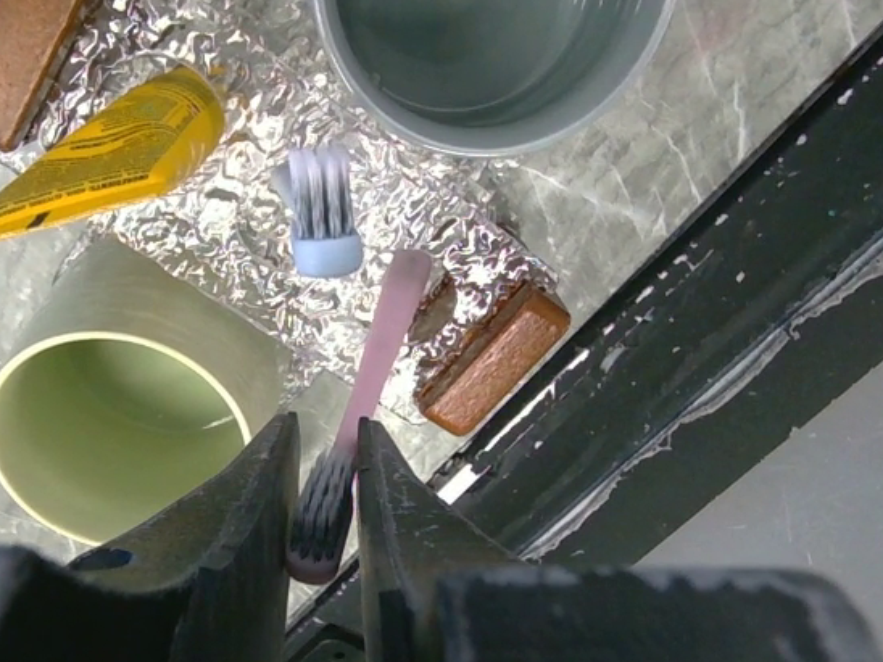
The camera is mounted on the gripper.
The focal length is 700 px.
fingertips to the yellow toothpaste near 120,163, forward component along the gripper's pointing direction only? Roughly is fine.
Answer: Approx. 0.03 m
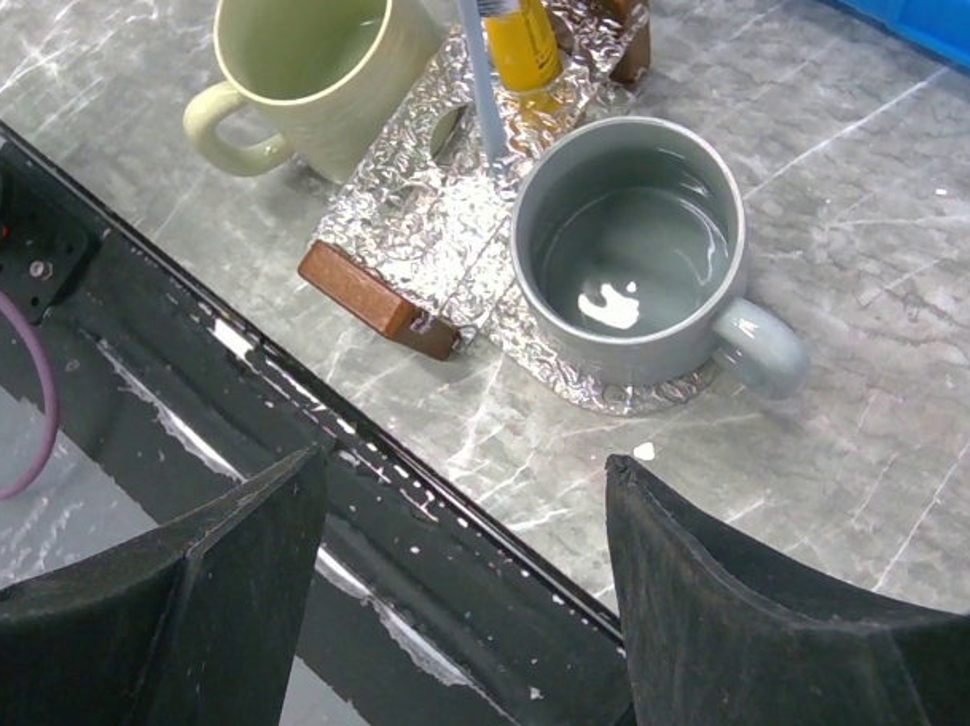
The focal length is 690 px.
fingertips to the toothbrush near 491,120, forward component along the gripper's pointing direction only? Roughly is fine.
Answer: Approx. 0.18 m
